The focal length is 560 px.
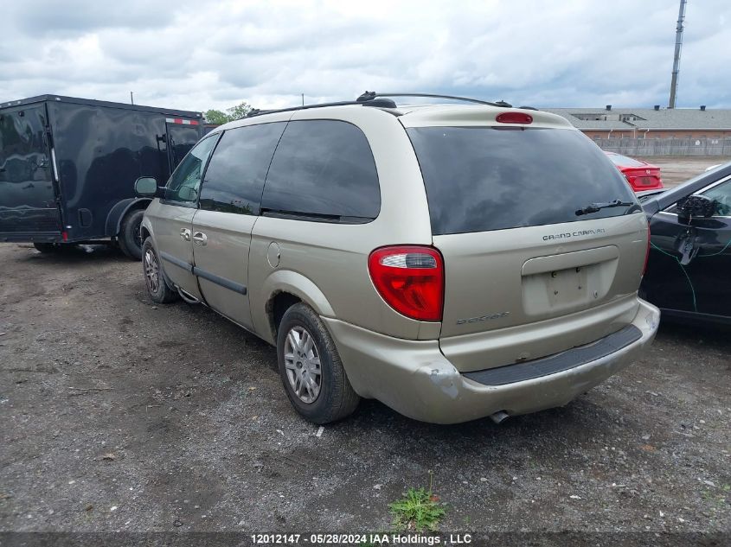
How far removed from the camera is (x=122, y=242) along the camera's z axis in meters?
8.64

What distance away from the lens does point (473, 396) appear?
256 centimetres

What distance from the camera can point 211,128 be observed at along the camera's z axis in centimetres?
1355

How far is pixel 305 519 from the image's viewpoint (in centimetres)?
259

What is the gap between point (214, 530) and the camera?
2.54 m

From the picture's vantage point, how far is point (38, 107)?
7.83 m

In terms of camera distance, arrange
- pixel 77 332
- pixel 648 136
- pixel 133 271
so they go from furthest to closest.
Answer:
pixel 648 136
pixel 133 271
pixel 77 332

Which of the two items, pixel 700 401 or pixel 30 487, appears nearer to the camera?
pixel 30 487

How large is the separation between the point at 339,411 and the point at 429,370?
0.89 metres

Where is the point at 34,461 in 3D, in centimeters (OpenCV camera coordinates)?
(-185, 105, 310)

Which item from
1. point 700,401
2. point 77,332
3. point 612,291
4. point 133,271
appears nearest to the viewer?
point 612,291

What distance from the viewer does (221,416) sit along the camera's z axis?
3609 millimetres

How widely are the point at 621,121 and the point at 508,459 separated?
216 feet

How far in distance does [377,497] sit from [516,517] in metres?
0.66

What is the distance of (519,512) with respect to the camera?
8.57 ft

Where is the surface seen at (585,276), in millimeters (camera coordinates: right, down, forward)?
(1158, 18, 2928)

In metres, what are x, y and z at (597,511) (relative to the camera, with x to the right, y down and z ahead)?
(1.09, 1.12, 2.61)

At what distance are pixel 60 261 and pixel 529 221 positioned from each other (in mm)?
8637

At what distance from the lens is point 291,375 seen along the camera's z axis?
3467 mm

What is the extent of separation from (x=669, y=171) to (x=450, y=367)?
28.8 m

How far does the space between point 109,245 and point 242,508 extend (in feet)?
29.3

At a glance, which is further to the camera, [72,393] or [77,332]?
[77,332]

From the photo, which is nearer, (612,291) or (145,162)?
(612,291)
